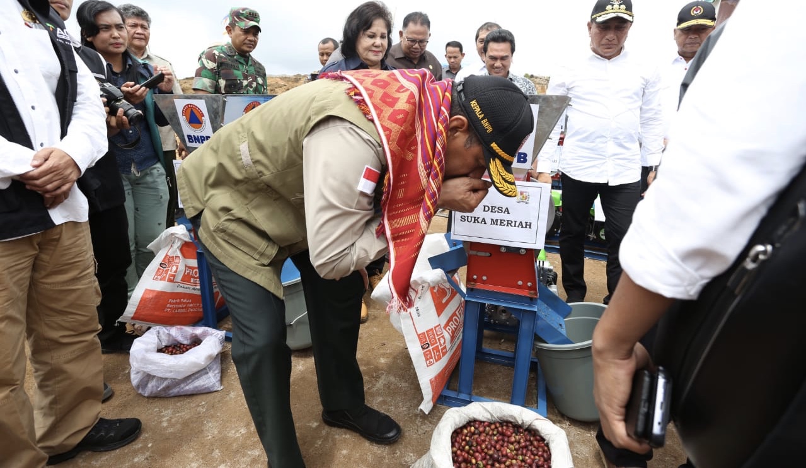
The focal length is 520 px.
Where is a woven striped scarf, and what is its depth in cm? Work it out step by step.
Location: (407, 159)
Edges: (402, 72), (409, 304)
Size in pixels = √((409 − 402)² + (304 − 72)²) = 232 px
True size ≈ 57.5 cm
Depth = focal length × true size ÷ size in pixels = 520 × 57.5 ÷ 232 = 128.9 cm
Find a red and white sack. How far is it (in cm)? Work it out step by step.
Location: (430, 321)
Edges: (425, 236), (430, 410)
Size in pixels = √((430 − 425)² + (410 − 236)²) = 174 px
True size ≈ 62.1 cm
Depth = focal length × true size ÷ size in pixels = 520 × 62.1 ÷ 174 = 185.6 cm
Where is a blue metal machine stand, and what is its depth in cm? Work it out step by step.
Location: (525, 332)
Edges: (448, 234), (523, 407)
Size in pixels = √((523 − 448)² + (407 − 234)²) = 189 px
True size ≈ 67.3 cm
Depth = focal length × true size ÷ size in pixels = 520 × 67.3 ÷ 189 = 185.2 cm
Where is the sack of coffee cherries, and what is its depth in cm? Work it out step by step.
Location: (176, 361)
Edges: (132, 368), (220, 354)
Size in pixels = √((220 − 132)² + (368 − 354)²) = 89 px
True size ≈ 34.7 cm
Depth = focal length × true size ÷ size in pixels = 520 × 34.7 ÷ 89 = 202.7 cm
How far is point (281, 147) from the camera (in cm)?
130.7
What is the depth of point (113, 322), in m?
2.324
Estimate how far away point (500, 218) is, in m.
1.735
